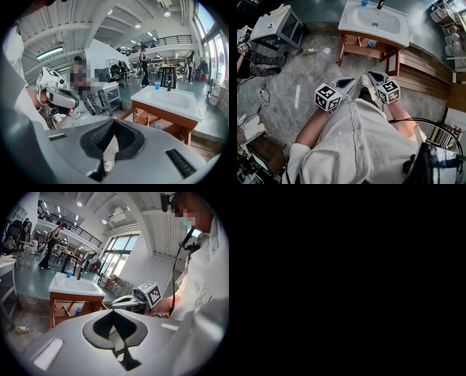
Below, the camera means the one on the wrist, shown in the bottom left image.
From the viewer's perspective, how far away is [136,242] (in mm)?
2729

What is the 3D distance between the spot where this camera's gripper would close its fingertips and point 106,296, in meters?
1.73

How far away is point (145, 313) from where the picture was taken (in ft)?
0.54

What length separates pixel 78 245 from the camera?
167.25 inches

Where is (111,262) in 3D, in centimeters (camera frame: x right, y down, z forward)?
(-11.6, -170.8, 418.9)

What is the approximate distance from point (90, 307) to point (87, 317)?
2.782ft

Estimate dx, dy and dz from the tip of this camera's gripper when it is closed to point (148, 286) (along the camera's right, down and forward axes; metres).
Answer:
(0.122, -0.043, 0.068)

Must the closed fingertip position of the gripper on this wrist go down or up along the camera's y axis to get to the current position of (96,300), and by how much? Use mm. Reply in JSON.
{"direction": "down", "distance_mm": 149}

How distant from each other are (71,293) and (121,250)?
4309 millimetres

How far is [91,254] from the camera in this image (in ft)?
9.91

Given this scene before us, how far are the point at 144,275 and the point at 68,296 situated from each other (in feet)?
8.50

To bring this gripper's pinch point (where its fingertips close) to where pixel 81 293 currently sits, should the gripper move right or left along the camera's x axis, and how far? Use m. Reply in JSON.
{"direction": "left", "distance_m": 0.308}

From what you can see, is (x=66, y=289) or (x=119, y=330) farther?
(x=66, y=289)

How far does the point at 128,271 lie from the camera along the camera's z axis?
2785 mm

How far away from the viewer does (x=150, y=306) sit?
0.15 meters

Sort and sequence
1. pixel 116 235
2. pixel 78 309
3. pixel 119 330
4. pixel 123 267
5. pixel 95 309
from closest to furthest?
pixel 119 330
pixel 78 309
pixel 95 309
pixel 123 267
pixel 116 235

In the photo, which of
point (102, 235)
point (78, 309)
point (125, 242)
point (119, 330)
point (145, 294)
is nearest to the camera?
point (119, 330)

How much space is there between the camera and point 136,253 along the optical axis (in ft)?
8.60

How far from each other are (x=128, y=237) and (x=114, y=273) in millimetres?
3292

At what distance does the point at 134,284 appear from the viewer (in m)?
2.46

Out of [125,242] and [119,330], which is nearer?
[119,330]

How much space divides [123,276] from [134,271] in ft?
2.09

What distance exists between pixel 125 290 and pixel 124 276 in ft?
2.99

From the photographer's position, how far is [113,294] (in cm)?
224.4

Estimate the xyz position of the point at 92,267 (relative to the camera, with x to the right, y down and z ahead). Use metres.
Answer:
(-1.997, -1.465, 4.835)

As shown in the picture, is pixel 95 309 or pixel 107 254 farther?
pixel 107 254

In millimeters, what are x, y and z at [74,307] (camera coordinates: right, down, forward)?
(-524, 333, 616)
